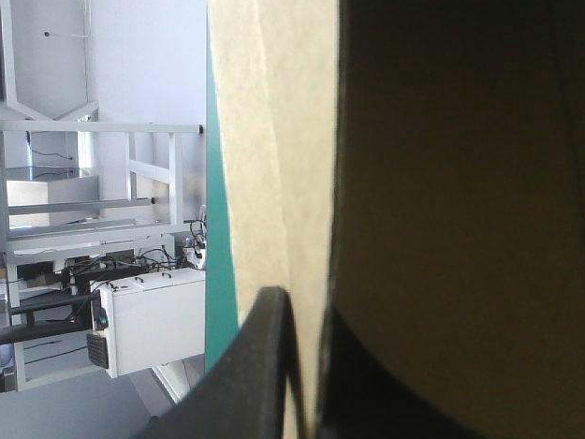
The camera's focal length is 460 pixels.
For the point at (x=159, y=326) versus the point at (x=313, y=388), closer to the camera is the point at (x=313, y=388).
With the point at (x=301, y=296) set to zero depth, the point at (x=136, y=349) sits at 2.124 m.
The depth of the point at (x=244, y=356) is 0.084 m.
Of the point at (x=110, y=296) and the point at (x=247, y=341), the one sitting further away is the point at (x=110, y=296).
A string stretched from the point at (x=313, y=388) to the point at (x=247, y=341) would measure 0.015 m.
